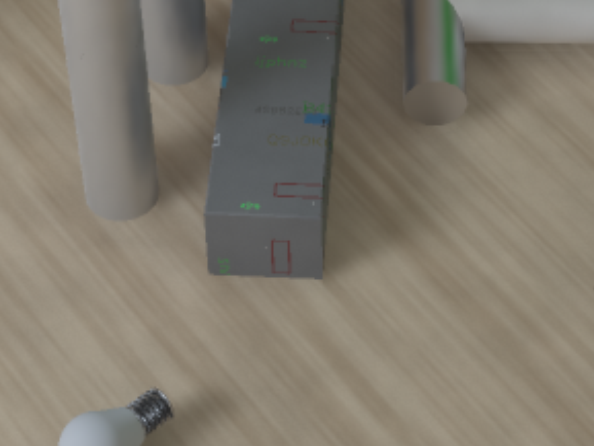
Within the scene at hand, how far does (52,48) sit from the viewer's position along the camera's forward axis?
0.909m

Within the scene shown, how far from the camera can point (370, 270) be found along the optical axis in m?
0.824

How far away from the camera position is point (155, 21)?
86.7cm

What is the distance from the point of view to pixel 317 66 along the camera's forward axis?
846 millimetres

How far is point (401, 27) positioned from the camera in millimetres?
896
